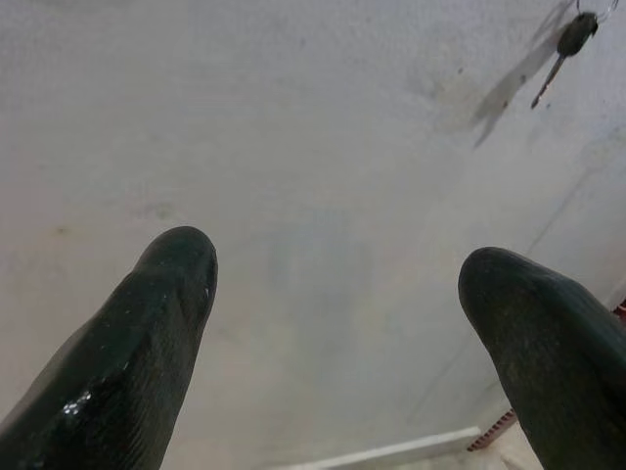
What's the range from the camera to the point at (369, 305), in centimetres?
50.8 cm
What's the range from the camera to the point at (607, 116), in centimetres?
44.6 cm
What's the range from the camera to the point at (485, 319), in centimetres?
9.0 cm
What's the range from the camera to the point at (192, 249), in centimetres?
9.0 cm
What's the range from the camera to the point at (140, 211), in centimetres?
32.7 cm
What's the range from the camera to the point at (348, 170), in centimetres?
37.2 cm
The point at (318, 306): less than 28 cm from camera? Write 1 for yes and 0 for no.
0
